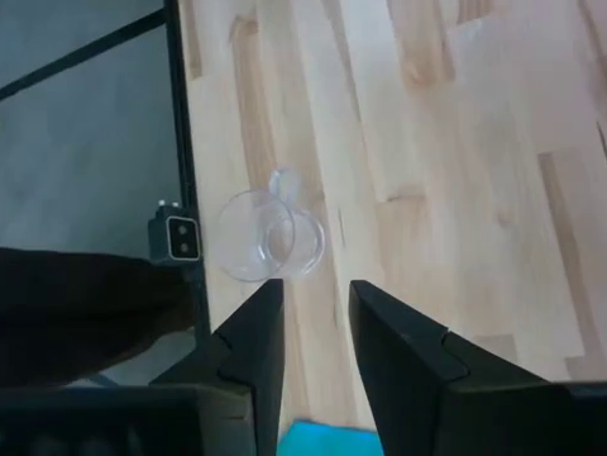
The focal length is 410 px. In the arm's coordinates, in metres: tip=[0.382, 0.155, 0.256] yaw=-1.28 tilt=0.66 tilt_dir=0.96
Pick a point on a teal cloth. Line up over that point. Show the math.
Teal cloth: at (310, 438)
Going straight down, the gripper lands at: (435, 289)
Gap right in the picture ≈ -0.112 m
Gap up in the picture ≈ -0.133 m
Picture right, in the arm's axes = (cos(yaw), sin(yaw)) = (cos(-1.28), sin(-1.28)) = (0.287, -0.958)
Picture up, in the arm's axes = (-sin(yaw), cos(yaw)) = (0.958, 0.287)
Move = gap right × picture right + gap up × picture up = -0.112 × (0.287, -0.958) + (-0.133) × (0.958, 0.287) = (-0.160, 0.069) m
New position = tip + move = (0.382, 0.155) + (-0.160, 0.069) = (0.222, 0.224) m
Length of the move = √((-0.160)² + 0.069²) = 0.174 m
Lined up already (within 0.02 m)? 0.174 ≥ 0.02, so no
